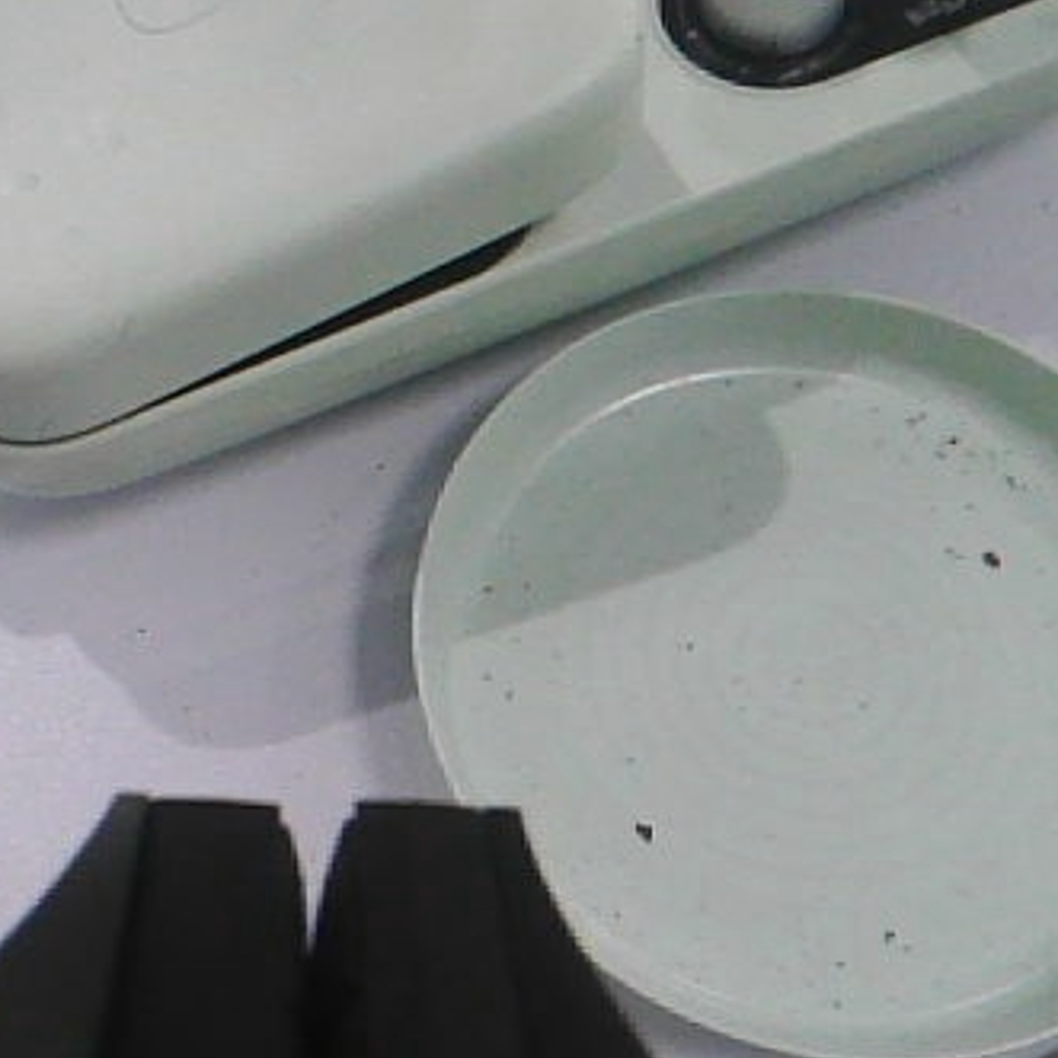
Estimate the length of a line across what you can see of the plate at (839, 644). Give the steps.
Physical span ≈ 18.1 cm
Edge pixels: (839, 298), (839, 1056)
Span in the image = 1056 − 298 = 758 px
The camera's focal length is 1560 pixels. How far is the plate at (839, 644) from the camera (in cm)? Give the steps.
Depth = focal length × physical span / span in the image = 1560 × 18.1 / 758 = 37.3 cm
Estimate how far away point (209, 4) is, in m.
0.322
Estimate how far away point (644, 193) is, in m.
0.358
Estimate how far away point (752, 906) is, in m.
0.344
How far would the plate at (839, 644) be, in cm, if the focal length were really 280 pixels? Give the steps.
Depth = focal length × physical span / span in the image = 280 × 18.1 / 758 = 6.7 cm
